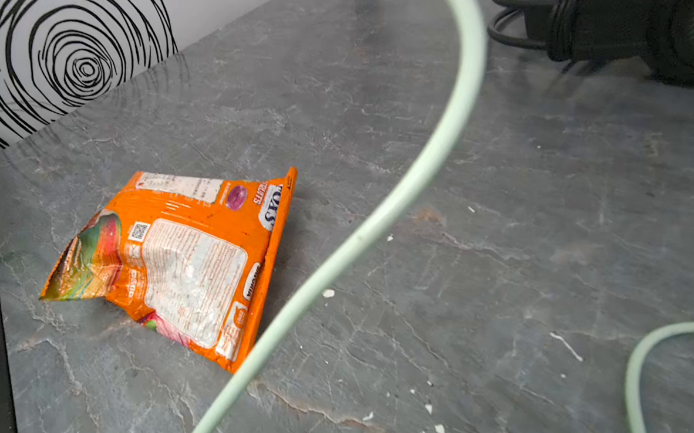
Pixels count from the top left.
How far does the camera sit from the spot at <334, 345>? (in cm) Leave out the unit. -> 21.2
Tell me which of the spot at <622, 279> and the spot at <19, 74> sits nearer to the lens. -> spot at <622, 279>
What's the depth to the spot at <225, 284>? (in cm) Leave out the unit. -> 21.3
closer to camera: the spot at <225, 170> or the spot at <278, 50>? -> spot at <225, 170>
